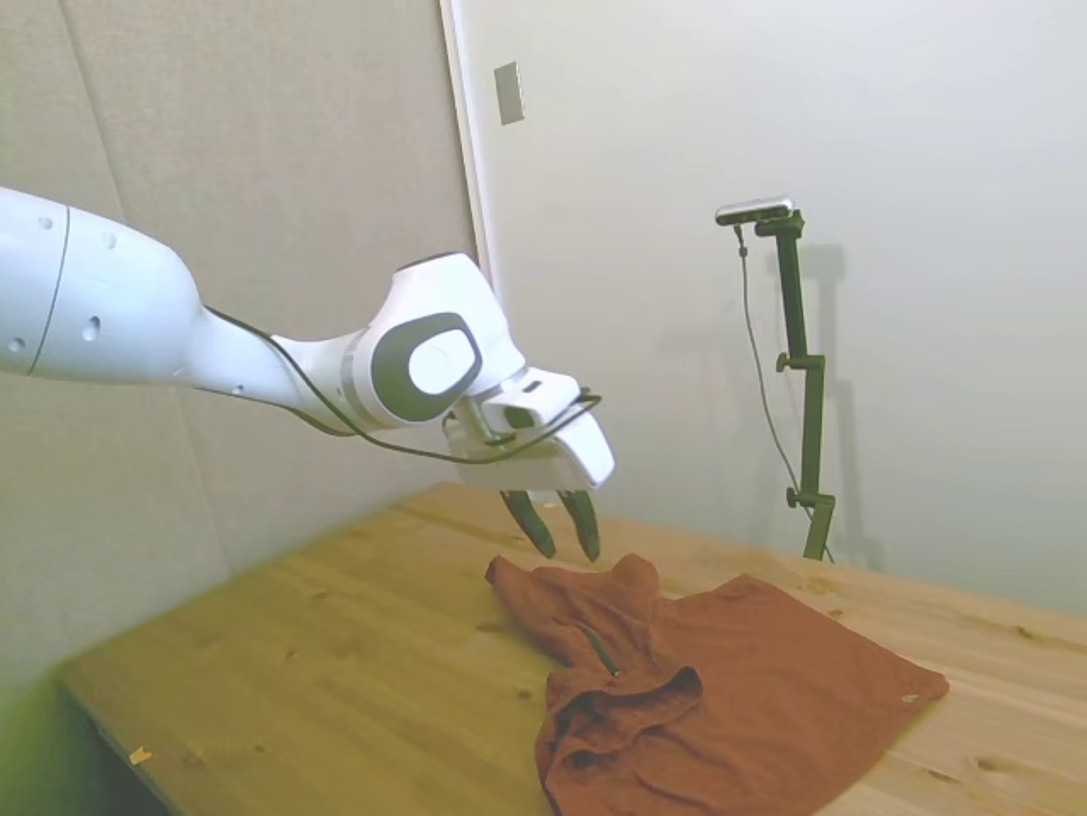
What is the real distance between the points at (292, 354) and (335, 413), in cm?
6.6
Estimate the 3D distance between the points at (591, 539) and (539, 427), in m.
0.16
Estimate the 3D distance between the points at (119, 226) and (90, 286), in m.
0.05
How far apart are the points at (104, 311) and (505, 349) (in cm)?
33.7
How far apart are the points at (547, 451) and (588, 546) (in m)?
0.13
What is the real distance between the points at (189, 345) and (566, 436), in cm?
31.9
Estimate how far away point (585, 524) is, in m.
0.72
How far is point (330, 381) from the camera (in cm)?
61.9
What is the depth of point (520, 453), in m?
0.70
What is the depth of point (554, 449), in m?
0.66
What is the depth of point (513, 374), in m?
0.66
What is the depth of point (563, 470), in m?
0.67
